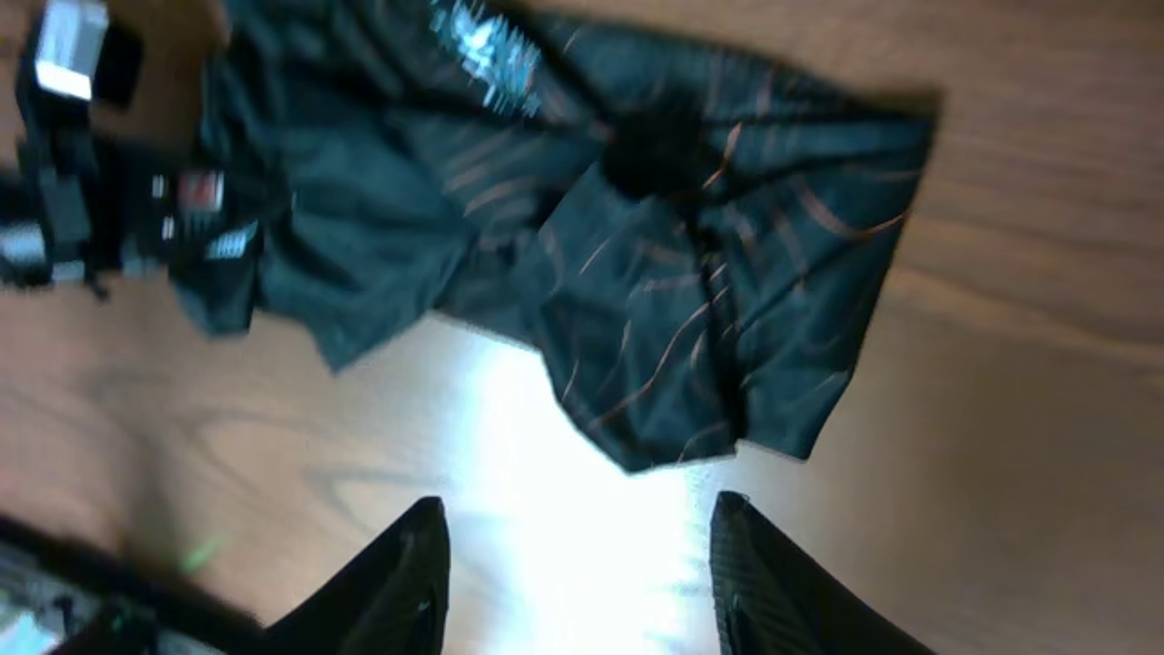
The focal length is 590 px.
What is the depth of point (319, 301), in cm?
34.4
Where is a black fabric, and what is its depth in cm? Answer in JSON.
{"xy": [648, 221], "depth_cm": 27.2}
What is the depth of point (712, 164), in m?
0.273
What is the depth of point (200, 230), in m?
0.316
